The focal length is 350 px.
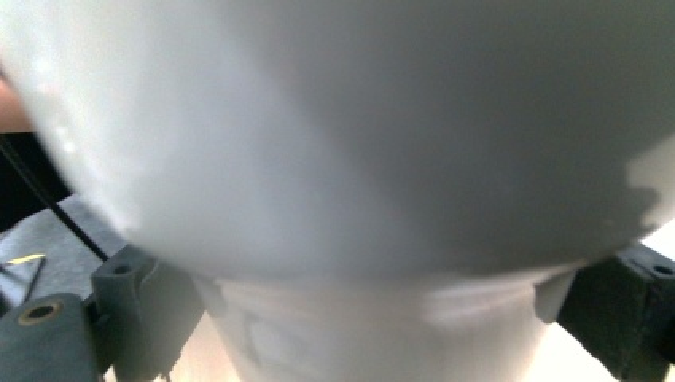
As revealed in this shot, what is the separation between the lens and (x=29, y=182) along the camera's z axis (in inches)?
17.98

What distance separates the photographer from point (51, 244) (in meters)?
1.36

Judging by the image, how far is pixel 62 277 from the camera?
121.3 cm

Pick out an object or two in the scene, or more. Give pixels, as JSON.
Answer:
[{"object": "tumbler", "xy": [358, 159]}]

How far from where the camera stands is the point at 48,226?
4.768ft
